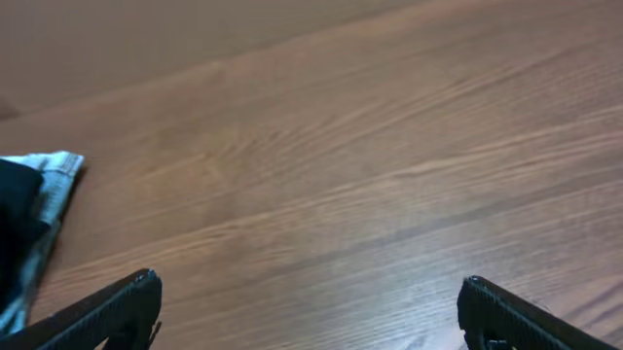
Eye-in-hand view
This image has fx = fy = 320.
1. distance from camera to point (x=457, y=274), in centimeters?
27.0 centimetres
2. What distance separates point (x=238, y=110) from the camera, in centimeters?
47.9 centimetres
3. how far is it point (x=479, y=298) to point (x=600, y=289)
(in centimeters)
24.6 centimetres
